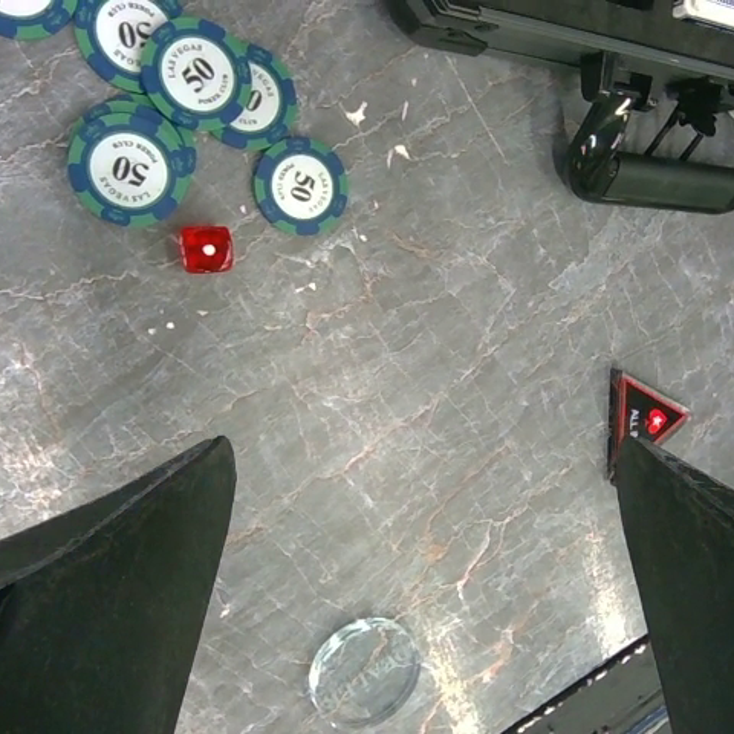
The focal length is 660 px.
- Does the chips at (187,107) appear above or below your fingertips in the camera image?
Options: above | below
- above
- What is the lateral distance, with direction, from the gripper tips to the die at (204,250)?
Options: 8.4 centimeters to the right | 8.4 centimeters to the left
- 8.4 centimeters to the left
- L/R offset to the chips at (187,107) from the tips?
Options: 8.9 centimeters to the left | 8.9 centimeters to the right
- 8.9 centimeters to the left
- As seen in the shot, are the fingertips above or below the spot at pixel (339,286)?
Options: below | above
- below
